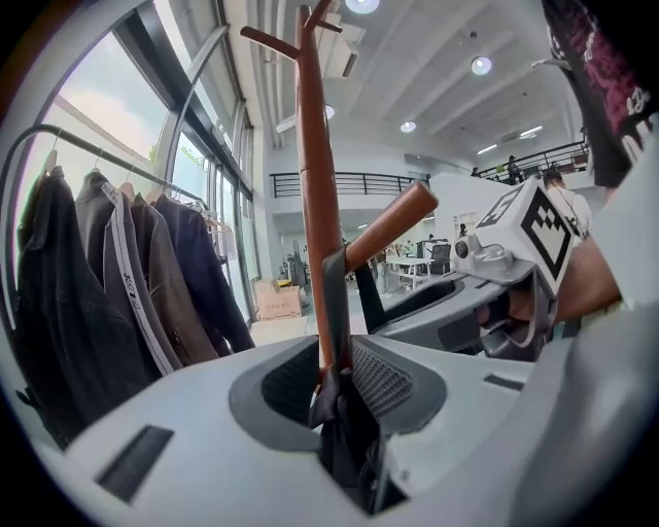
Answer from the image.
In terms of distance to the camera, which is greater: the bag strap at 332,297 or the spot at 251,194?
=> spot at 251,194
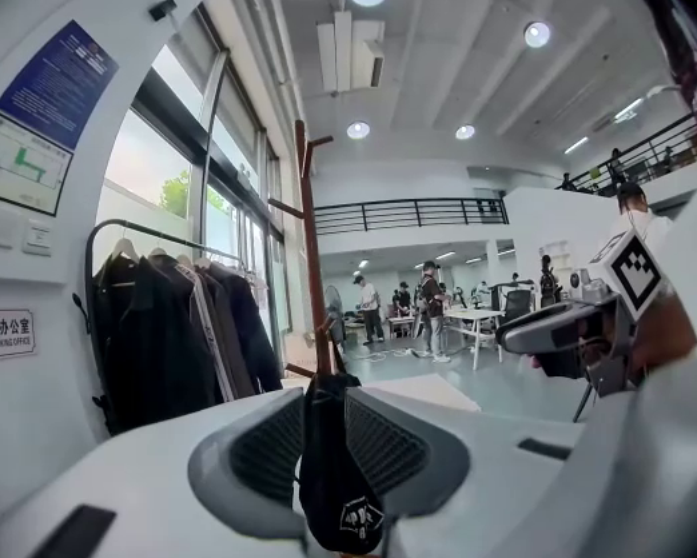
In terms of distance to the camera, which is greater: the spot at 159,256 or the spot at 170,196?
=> spot at 170,196
